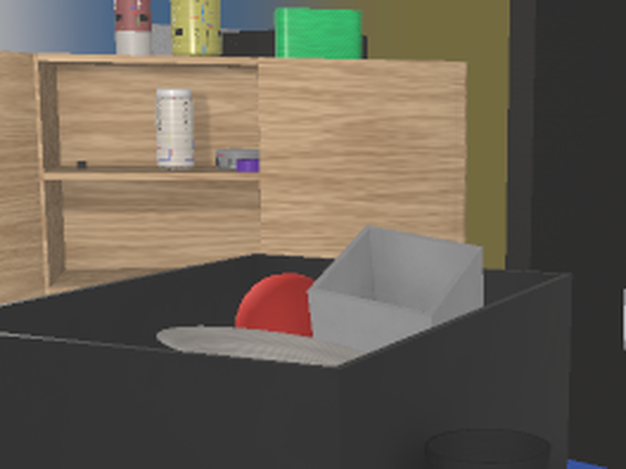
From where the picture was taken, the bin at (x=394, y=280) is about 96.9 cm away.
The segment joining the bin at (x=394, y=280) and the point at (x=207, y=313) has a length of 17.4 cm.
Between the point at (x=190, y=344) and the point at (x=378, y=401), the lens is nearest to the point at (x=378, y=401).
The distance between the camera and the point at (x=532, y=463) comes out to 66.8 cm.
